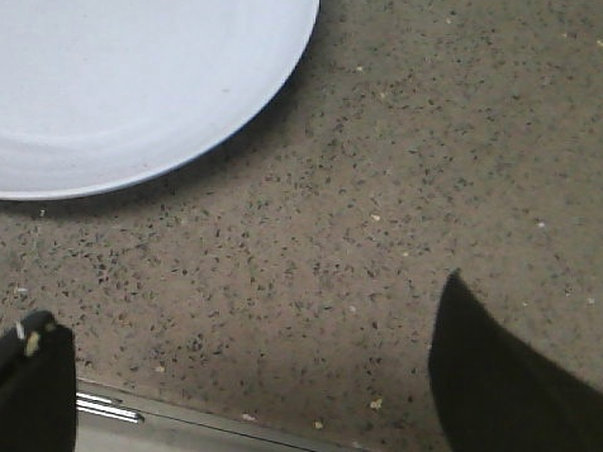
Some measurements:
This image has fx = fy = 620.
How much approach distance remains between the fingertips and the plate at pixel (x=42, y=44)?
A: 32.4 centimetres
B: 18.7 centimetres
B
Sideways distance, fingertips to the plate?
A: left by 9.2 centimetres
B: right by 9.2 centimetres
A
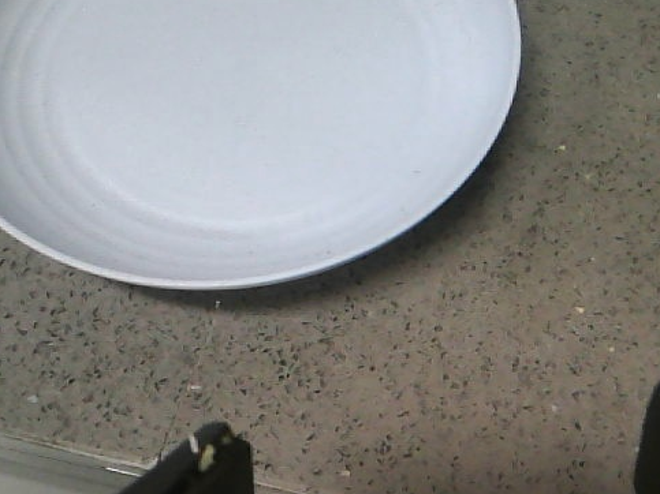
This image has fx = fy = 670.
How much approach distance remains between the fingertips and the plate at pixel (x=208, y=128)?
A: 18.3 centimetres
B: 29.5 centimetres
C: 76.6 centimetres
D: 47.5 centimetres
A
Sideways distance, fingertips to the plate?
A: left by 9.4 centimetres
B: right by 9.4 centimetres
A
